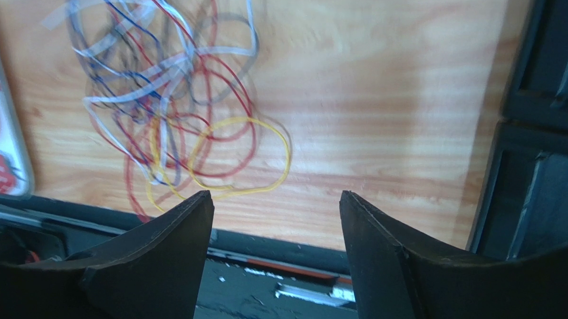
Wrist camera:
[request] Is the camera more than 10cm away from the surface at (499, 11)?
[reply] Yep
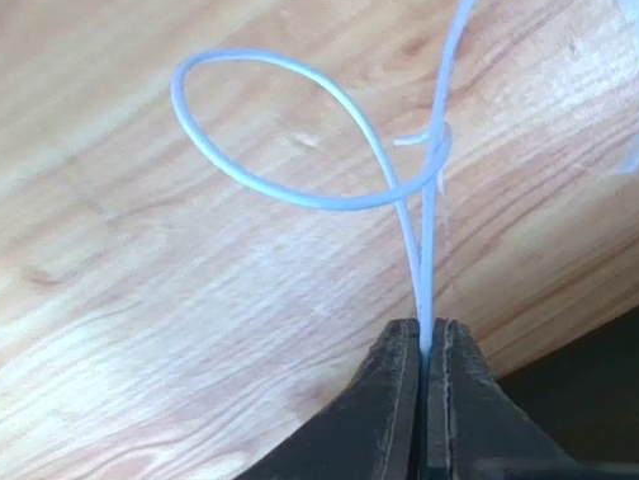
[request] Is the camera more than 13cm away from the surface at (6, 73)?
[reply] Yep
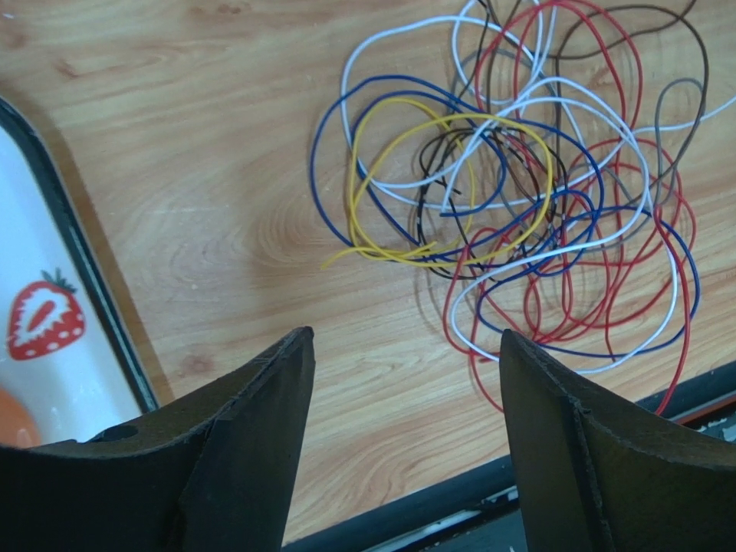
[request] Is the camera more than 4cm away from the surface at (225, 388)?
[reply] Yep
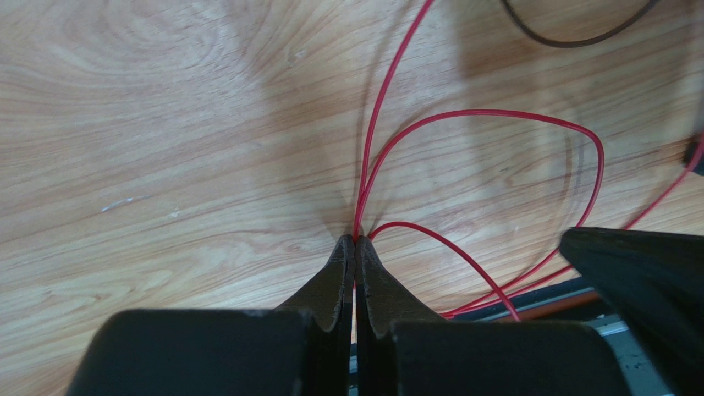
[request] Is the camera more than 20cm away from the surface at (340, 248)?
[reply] Nope
